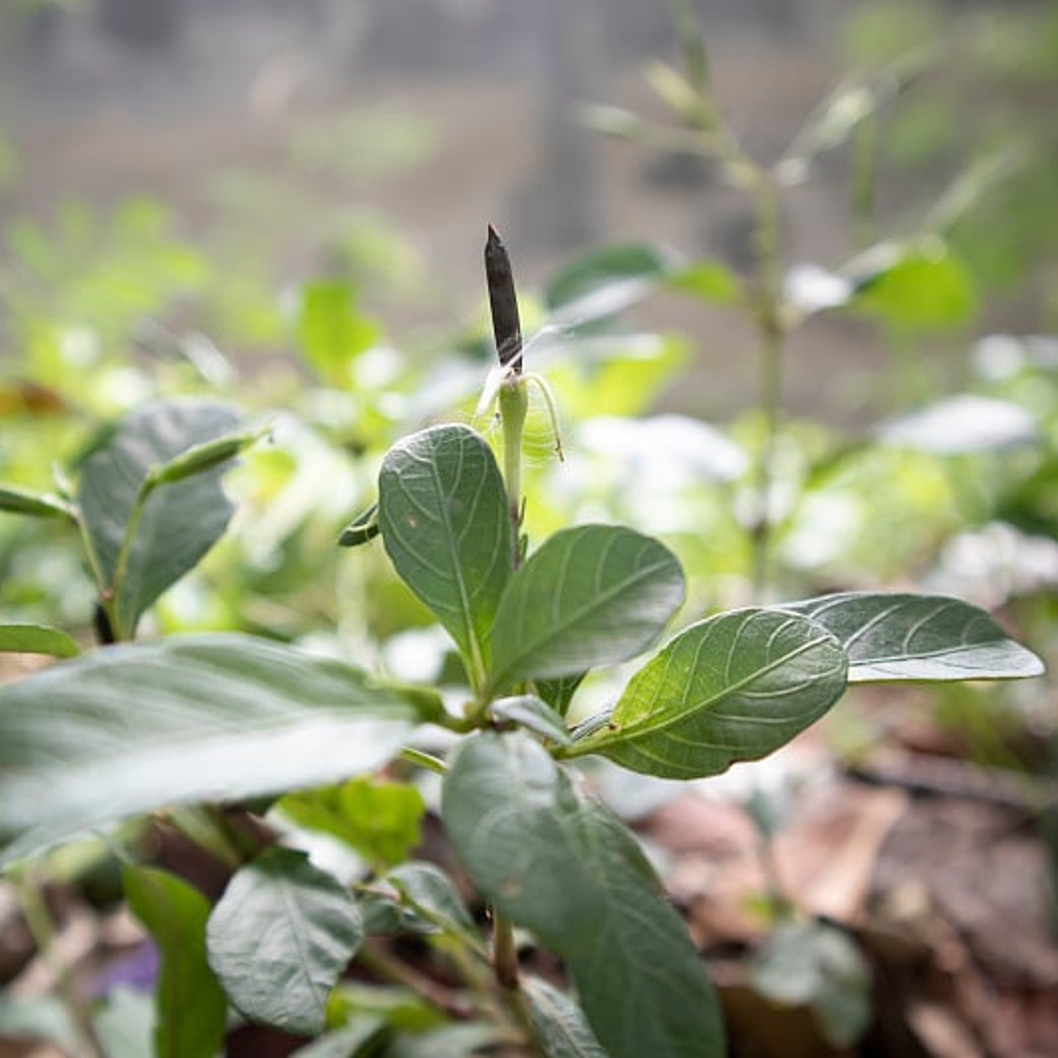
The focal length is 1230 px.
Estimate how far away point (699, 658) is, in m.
0.213
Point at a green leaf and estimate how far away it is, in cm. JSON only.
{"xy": [139, 751], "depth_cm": 16.6}
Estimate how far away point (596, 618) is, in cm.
20.2
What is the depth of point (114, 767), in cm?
16.3
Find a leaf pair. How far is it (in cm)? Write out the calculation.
Position in the image: (487, 576)
Endpoints: (380, 485), (642, 648)
Span in the image = sqrt((642 - 380)^2 + (648 - 485)^2) = 309 px
Real span ≈ 5.3 cm
Depth = focal length * real span / span in the image = 1230 * 5.3 / 309 = 21.1 cm
